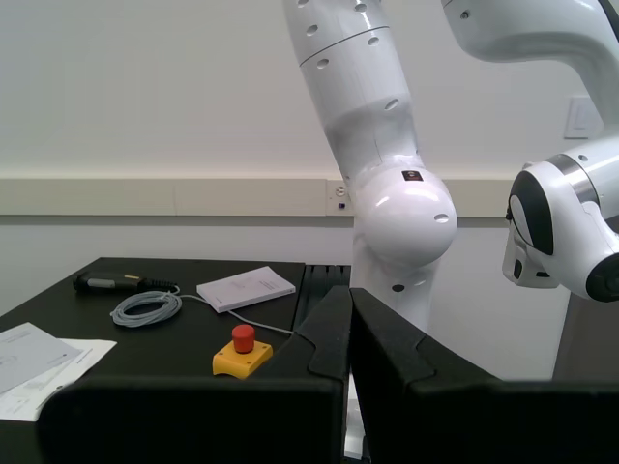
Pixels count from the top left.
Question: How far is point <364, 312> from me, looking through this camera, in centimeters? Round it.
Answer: approximately 8 centimeters

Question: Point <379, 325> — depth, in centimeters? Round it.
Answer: approximately 8 centimeters

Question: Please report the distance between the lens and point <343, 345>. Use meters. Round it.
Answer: approximately 0.07 meters

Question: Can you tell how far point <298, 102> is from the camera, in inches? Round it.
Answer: approximately 30 inches

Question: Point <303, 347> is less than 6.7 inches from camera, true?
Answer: yes

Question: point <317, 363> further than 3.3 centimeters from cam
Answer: yes

